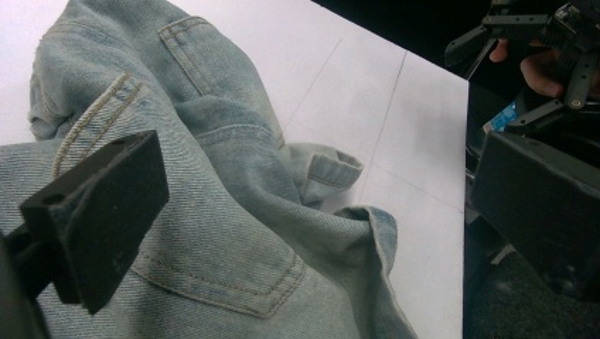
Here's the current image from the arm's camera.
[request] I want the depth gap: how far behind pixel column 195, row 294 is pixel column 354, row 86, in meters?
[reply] 0.260
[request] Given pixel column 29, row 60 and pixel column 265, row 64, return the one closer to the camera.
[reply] pixel column 29, row 60
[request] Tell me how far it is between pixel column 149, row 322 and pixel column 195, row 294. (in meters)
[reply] 0.018
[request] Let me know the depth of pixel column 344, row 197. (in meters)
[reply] 0.275
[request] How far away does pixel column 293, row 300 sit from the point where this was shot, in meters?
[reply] 0.131
